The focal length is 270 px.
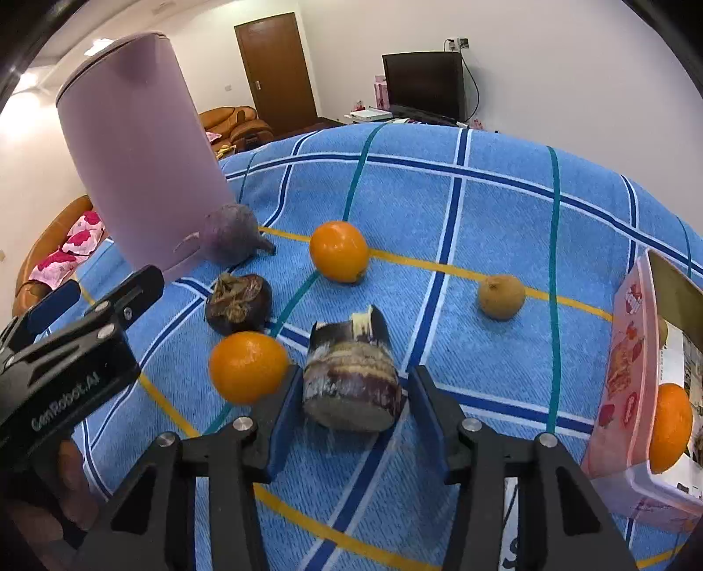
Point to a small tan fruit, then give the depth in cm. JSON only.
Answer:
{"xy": [501, 297], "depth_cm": 12.7}

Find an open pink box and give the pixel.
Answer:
(633, 352)

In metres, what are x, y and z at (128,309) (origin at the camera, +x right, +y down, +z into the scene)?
(-0.095, 0.003, 0.084)

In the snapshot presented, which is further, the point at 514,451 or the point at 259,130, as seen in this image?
the point at 259,130

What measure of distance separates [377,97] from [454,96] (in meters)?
0.979

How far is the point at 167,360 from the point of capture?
0.145 metres

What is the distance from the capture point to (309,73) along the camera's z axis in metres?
2.926

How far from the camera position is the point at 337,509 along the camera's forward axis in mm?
88

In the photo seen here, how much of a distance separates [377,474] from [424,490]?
22 millimetres

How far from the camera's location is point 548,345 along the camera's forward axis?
0.396 feet

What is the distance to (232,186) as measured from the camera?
0.934 feet

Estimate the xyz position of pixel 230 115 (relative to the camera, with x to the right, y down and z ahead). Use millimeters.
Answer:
(-1645, -2484, 2656)

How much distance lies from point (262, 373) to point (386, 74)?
219.7cm

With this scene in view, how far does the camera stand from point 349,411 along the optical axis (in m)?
0.094

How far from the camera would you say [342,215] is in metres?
0.202

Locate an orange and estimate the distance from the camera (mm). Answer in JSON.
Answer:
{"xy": [338, 251], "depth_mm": 156}

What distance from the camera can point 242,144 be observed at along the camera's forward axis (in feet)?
8.145

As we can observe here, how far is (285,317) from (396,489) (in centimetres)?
11.2

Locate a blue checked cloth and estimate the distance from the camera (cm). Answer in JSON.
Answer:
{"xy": [483, 211], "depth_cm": 16.8}

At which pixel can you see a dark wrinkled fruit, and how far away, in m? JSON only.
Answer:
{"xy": [240, 303], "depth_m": 0.140}

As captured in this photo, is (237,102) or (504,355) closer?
(504,355)

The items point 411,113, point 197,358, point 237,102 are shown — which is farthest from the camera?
point 237,102
